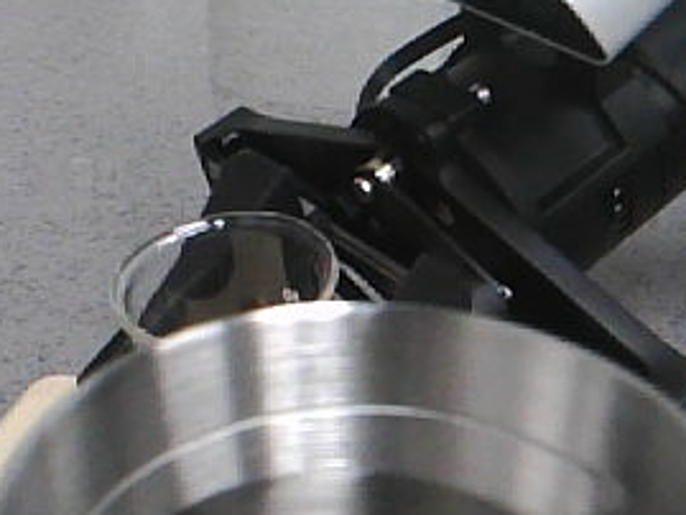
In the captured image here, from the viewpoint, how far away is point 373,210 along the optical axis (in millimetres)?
305

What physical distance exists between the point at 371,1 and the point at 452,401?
64.9 centimetres

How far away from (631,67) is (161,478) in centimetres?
23.1

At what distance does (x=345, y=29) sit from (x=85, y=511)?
614mm

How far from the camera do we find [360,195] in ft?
0.999

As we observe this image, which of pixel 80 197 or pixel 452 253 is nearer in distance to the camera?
pixel 452 253

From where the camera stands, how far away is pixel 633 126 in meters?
0.305

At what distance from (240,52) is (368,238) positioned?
36.1cm

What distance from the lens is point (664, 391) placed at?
25.5 cm

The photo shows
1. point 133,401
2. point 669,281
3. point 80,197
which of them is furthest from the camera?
point 80,197

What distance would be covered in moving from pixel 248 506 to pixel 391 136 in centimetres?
19.4

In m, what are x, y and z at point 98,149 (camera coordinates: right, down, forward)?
(-0.104, -0.046, 0.534)

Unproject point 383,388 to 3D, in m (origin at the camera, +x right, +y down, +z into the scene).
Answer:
(0.004, 0.012, 0.116)

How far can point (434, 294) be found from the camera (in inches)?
10.37

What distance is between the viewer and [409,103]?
29.4cm

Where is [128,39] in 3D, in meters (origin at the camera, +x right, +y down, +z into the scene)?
(-0.112, -0.114, 0.658)

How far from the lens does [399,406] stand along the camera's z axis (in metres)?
0.116

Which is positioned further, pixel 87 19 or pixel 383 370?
pixel 87 19

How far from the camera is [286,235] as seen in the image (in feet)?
0.954

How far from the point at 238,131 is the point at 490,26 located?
72 millimetres

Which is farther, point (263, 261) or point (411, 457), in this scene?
point (263, 261)

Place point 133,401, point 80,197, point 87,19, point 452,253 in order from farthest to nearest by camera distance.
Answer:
point 87,19
point 80,197
point 452,253
point 133,401

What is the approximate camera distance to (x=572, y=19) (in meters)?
0.256
